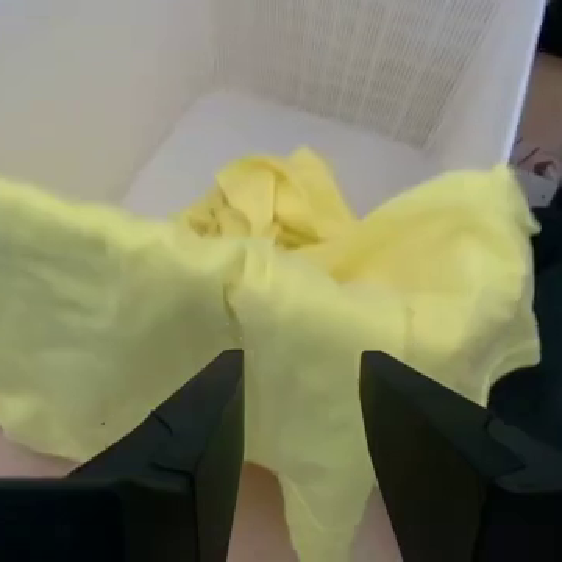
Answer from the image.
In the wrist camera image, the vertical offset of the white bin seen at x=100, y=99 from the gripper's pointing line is 58 millimetres up.
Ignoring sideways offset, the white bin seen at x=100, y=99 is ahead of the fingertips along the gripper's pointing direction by 329 millimetres.
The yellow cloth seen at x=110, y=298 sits 118 millimetres from the gripper's fingertips.
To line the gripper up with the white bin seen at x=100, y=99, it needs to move 136 millimetres to the left.
